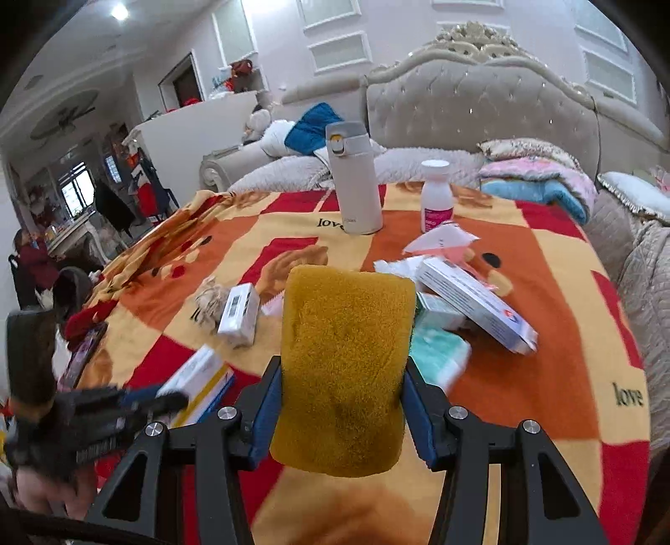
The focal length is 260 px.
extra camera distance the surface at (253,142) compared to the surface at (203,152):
0.9 ft
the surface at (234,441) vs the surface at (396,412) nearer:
the surface at (234,441)
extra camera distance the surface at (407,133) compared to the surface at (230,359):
3.4 ft
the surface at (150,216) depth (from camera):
4.4 ft
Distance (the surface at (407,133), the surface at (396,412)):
5.3 ft
